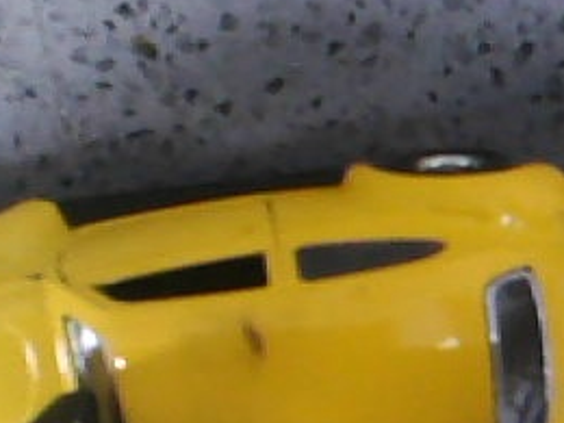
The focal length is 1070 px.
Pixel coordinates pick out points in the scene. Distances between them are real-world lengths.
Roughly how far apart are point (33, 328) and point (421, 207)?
0.146 feet

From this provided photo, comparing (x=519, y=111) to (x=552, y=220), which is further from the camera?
(x=519, y=111)

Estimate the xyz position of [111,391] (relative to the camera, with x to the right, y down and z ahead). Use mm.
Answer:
(-18, 19, 113)

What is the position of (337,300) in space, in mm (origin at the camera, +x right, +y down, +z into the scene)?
(6, 9, 113)

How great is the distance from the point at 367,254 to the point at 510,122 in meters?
0.048

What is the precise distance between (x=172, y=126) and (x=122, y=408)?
4.9 centimetres

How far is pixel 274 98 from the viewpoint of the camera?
150mm

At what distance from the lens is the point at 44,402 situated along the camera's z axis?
117 mm

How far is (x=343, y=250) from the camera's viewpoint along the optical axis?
0.116 metres

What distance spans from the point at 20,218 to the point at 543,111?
75mm

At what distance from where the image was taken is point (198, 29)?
147 millimetres

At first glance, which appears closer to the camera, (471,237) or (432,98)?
(471,237)

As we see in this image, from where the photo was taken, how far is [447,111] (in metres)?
0.153

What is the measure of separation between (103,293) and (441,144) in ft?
0.194

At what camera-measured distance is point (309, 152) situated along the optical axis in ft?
0.500

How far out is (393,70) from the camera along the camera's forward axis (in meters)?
0.151

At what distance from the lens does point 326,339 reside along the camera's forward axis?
112 millimetres

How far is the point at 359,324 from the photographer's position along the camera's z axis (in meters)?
0.113

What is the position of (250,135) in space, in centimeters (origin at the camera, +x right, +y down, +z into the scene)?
(-0.4, -1.1, 15.1)

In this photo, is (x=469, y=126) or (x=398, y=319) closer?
(x=398, y=319)
